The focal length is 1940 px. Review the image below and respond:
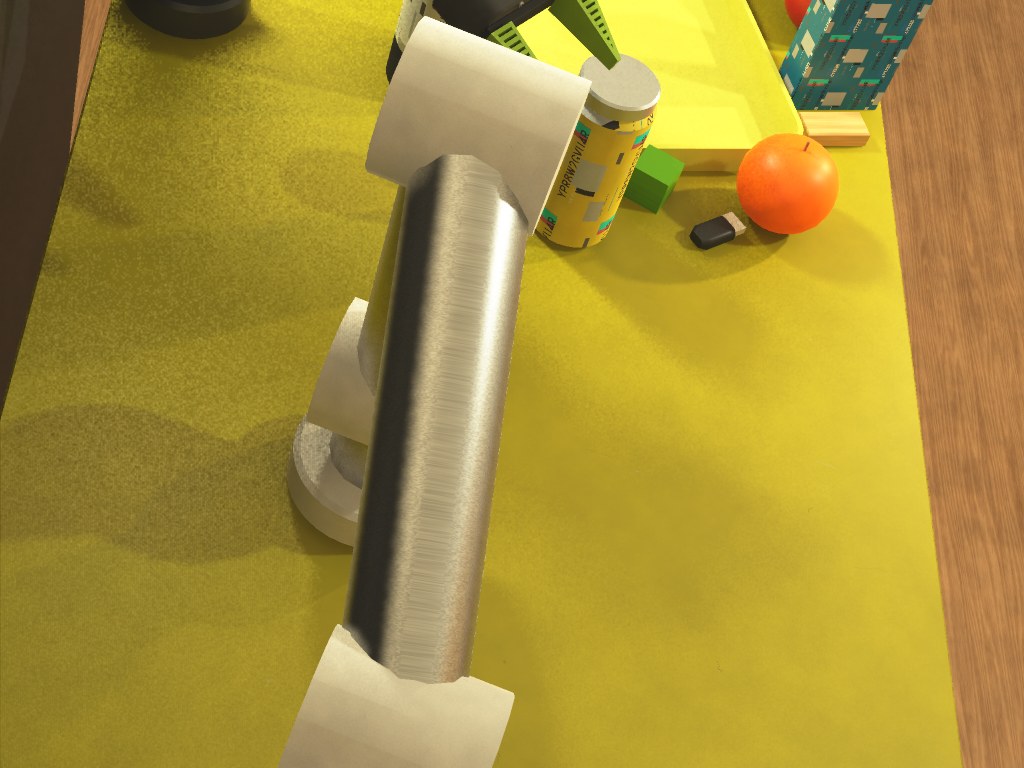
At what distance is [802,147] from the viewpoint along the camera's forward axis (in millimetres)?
1543

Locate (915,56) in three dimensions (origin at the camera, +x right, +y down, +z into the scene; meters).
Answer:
(0.623, -0.505, 2.993)

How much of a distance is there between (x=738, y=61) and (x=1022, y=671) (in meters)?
0.94

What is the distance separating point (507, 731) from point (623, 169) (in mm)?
449

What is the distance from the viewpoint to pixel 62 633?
119.7 cm

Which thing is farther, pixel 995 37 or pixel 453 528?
pixel 995 37

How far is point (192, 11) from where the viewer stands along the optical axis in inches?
60.34

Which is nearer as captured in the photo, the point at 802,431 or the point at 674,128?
the point at 802,431

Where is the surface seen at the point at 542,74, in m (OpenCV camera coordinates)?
(0.016, -0.159, 0.995)

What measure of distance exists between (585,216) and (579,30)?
19.7cm

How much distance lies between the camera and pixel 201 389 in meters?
1.34

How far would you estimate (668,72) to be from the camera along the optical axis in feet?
5.50

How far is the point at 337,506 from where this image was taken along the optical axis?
49.82 inches

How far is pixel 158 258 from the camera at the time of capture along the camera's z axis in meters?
1.41

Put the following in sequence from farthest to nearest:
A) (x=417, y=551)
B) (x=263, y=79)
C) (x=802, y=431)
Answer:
(x=263, y=79)
(x=802, y=431)
(x=417, y=551)

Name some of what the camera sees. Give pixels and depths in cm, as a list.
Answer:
- plug (717, 231): 155.1 cm
- jar (601, 152): 143.1 cm

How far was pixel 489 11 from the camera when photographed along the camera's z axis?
1.26 metres

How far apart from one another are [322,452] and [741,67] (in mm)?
622
